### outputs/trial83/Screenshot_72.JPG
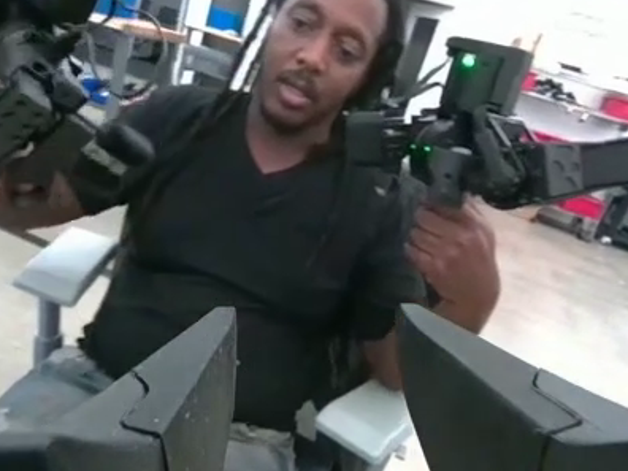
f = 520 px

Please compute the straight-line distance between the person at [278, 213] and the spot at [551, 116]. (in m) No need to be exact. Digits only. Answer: 4.6
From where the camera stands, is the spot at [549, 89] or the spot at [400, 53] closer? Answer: spot at [400, 53]
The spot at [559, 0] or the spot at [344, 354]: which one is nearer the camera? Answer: spot at [344, 354]
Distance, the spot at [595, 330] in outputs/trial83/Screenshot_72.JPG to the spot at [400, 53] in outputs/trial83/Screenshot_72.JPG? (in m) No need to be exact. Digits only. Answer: 3.1
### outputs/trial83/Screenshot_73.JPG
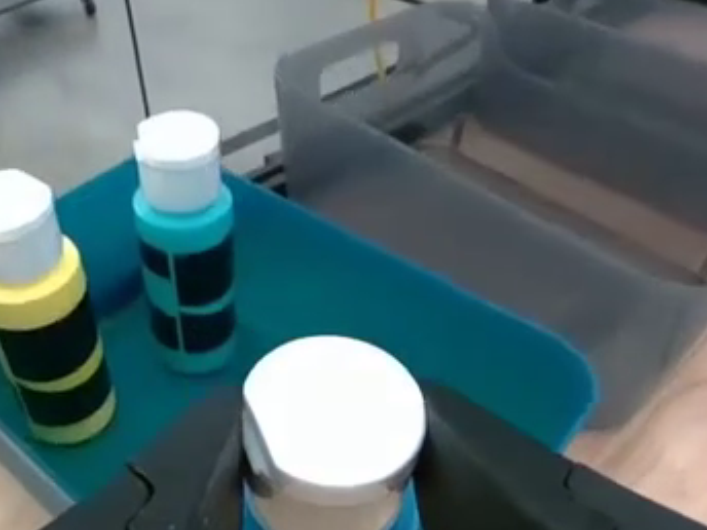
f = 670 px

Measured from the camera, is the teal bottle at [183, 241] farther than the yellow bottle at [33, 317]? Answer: yep
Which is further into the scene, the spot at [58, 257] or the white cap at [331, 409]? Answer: spot at [58, 257]
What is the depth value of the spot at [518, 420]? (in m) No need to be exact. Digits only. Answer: 0.2
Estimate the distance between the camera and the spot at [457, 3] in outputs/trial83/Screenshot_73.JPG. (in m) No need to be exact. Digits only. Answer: 0.3
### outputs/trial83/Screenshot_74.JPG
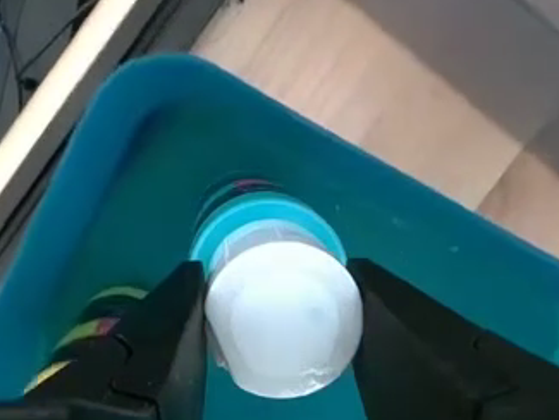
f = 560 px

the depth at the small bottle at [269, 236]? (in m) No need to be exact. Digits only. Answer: 0.1
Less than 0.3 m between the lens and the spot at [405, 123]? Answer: yep
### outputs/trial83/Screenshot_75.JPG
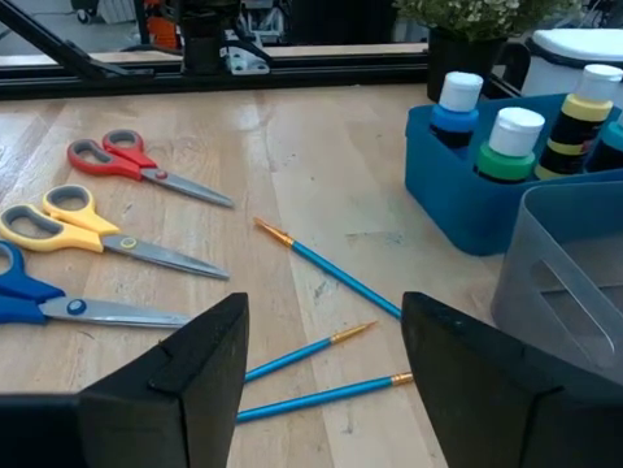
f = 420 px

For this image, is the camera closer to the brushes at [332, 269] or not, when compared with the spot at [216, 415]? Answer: nope
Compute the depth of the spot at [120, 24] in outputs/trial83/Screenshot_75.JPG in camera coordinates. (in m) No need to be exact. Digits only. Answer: 2.7
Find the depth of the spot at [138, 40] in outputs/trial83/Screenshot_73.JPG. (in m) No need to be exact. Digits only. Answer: 2.5
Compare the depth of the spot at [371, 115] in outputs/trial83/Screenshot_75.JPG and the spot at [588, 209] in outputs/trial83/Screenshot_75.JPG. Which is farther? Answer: spot at [371, 115] in outputs/trial83/Screenshot_75.JPG
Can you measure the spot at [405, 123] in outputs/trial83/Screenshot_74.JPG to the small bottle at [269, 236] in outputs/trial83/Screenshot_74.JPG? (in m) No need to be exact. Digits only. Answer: 0.1
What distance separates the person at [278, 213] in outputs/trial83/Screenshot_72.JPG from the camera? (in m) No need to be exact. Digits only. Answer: 0.7
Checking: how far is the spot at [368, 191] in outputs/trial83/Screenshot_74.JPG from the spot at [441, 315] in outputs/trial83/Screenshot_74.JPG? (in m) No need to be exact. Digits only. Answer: 0.1
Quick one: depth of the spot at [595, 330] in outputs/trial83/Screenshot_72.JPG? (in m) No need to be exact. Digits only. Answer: 3.3
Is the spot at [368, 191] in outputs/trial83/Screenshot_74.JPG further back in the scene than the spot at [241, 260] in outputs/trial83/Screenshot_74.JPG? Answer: yep
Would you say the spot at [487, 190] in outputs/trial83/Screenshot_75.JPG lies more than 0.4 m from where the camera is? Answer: nope
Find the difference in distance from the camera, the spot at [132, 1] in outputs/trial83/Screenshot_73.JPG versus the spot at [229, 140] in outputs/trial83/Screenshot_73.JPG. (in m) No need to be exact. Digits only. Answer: 0.8
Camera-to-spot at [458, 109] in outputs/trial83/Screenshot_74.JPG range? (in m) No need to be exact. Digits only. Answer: 0.2
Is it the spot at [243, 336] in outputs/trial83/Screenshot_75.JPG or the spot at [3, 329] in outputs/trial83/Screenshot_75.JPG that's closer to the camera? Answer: spot at [243, 336] in outputs/trial83/Screenshot_75.JPG
